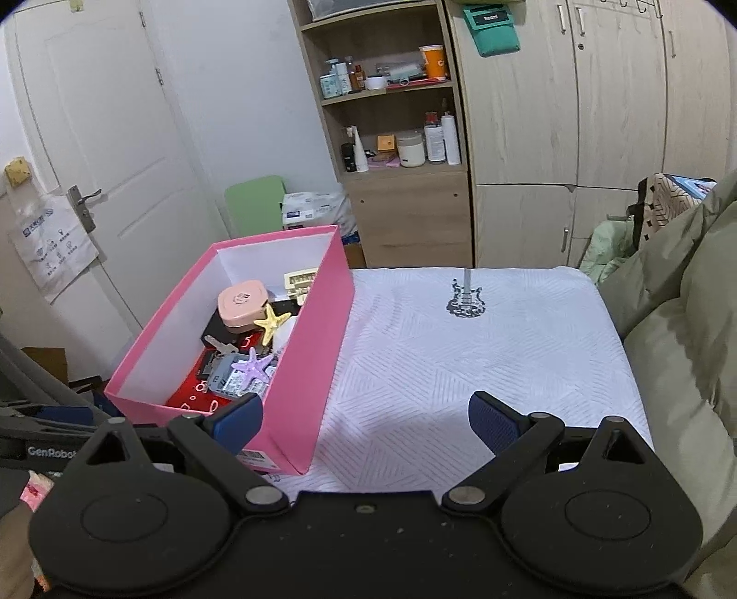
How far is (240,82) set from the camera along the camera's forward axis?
4.261 feet

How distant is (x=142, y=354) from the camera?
13.35 inches

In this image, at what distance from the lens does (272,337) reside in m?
0.428

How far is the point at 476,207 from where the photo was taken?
1158 millimetres

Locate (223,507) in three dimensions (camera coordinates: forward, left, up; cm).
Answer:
(5.1, 2.5, -3.3)

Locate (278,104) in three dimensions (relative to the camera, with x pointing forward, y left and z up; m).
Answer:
(1.372, 0.393, 1.015)

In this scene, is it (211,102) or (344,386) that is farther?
(211,102)

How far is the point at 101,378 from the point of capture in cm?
99.4

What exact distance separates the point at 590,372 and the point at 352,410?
0.262 m

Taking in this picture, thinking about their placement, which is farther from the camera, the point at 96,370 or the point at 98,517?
the point at 96,370

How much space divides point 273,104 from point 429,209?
918mm

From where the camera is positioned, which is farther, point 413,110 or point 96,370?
point 413,110

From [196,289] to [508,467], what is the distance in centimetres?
46.9

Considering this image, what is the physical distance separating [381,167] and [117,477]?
135.2cm

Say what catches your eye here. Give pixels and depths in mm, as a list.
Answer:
- box [303,368]: 307 mm
- bedspread [484,360]: 359 mm

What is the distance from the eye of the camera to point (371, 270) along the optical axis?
534 millimetres

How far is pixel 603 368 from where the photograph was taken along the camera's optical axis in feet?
1.008

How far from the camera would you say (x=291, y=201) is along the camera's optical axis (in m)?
1.503
